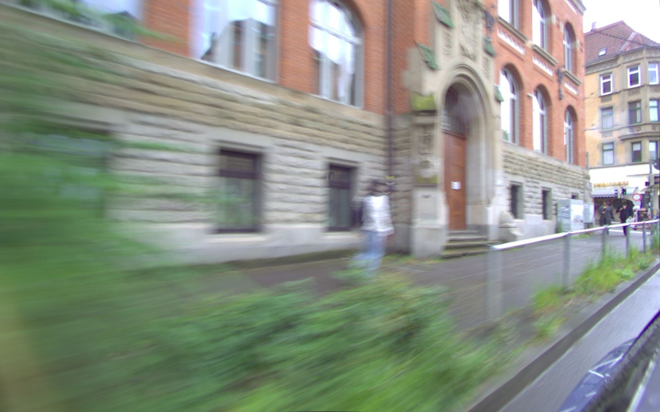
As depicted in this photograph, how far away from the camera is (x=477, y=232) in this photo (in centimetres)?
1114

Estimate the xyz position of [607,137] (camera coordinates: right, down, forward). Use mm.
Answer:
(27831, -6108, 33659)

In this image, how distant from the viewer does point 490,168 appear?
11.1 meters

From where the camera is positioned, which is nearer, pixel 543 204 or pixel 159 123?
pixel 159 123

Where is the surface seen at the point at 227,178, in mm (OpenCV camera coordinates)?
(-2014, -470, 7024)

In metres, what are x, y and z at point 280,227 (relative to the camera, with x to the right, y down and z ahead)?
(-0.96, 0.53, 7.30)

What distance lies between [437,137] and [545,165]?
7.99m

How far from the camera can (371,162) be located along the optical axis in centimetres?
913

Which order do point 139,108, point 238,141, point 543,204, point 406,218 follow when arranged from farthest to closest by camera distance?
point 543,204 → point 406,218 → point 238,141 → point 139,108

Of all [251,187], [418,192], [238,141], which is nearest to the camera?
[238,141]

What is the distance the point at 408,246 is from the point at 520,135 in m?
8.13

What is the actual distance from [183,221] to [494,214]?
30.7 ft

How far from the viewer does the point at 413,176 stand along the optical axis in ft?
29.3

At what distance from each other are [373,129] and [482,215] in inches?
191

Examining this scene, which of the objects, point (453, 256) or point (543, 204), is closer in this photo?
point (453, 256)

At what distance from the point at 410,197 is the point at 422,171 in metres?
0.86

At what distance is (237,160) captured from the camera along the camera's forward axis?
8.67 metres

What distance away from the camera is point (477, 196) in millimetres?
11263

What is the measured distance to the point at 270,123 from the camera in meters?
7.25

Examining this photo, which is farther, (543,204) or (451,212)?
(543,204)

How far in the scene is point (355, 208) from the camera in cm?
575

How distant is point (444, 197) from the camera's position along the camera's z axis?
9.29 meters

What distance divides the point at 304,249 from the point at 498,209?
23.5ft
